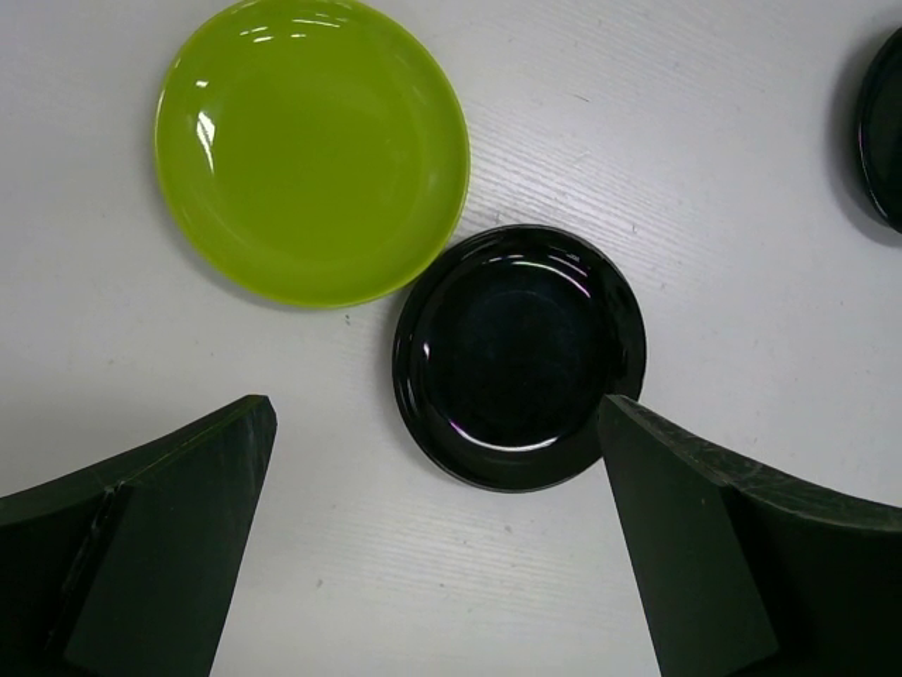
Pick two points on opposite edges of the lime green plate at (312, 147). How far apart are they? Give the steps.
Real size ≈ 15.0 cm
Edges: (155, 153), (468, 153)
Size in pixels = 468 - 155 = 313 px
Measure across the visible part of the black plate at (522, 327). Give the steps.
Real size ≈ 14.7 cm
Edges: (445, 470), (587, 244)
Size in pixels = sqrt((587 - 445)^2 + (470 - 244)^2) = 267 px
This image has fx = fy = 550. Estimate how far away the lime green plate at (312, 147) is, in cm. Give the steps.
Depth = focal length * real size / size in pixels = 550 * 15.0 / 313 = 26.4 cm
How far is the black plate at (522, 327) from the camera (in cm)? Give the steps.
Depth = focal length * real size / size in pixels = 550 * 14.7 / 267 = 30.3 cm
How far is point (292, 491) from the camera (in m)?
0.295
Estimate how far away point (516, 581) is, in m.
0.334
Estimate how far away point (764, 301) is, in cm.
35.9
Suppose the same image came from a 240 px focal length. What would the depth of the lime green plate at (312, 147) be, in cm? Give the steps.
Depth = focal length * real size / size in pixels = 240 * 15.0 / 313 = 11.5 cm
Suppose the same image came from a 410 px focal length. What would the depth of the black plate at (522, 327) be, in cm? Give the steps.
Depth = focal length * real size / size in pixels = 410 * 14.7 / 267 = 22.6 cm
